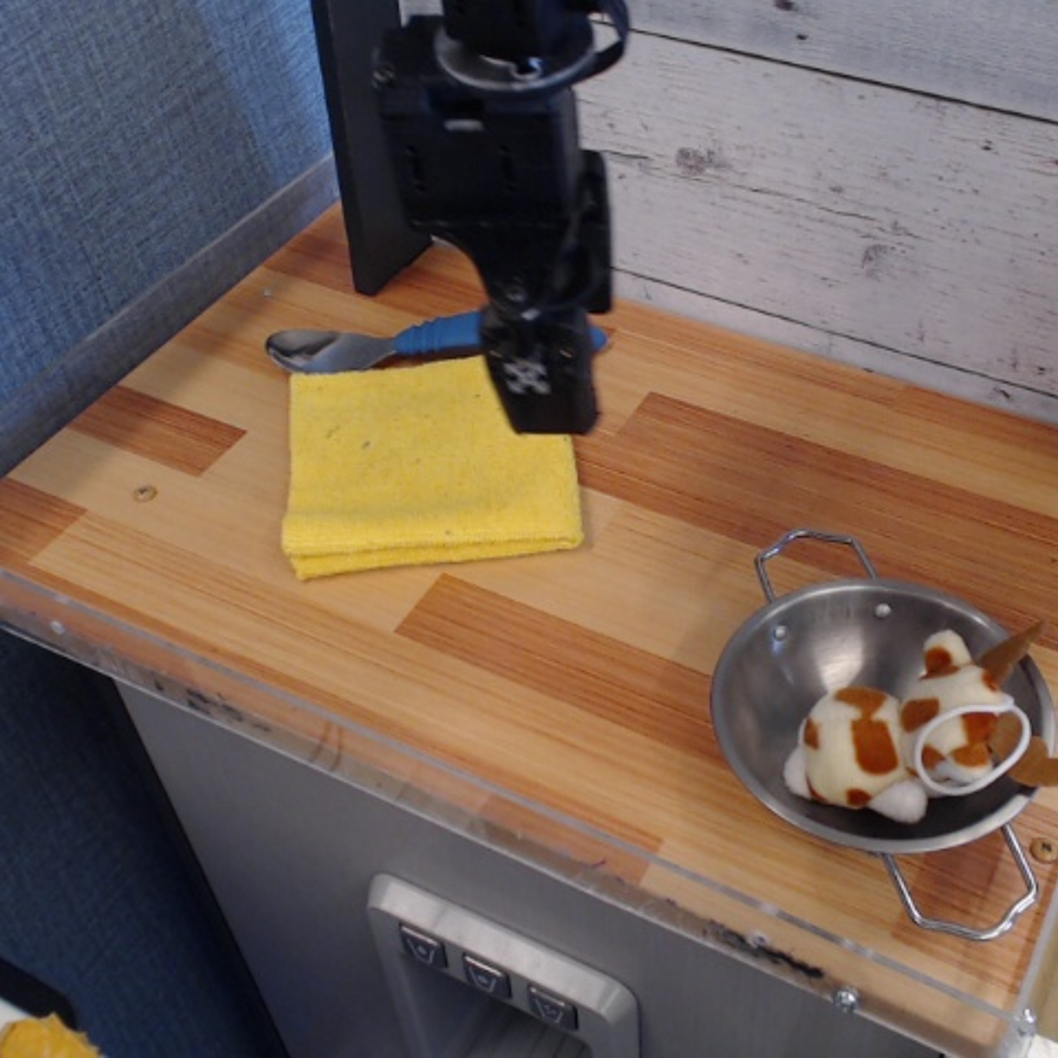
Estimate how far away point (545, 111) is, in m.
0.338
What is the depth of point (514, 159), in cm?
35.0
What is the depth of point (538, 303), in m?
0.346
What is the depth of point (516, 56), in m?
0.329
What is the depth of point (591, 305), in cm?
44.1
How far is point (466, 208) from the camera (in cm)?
36.3
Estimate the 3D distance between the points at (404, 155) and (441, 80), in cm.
2.5
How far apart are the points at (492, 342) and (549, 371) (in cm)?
1.7
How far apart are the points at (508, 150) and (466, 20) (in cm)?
3.4
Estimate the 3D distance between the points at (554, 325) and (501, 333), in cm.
1.5
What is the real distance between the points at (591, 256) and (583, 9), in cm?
10.7
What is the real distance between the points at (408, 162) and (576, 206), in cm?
4.6
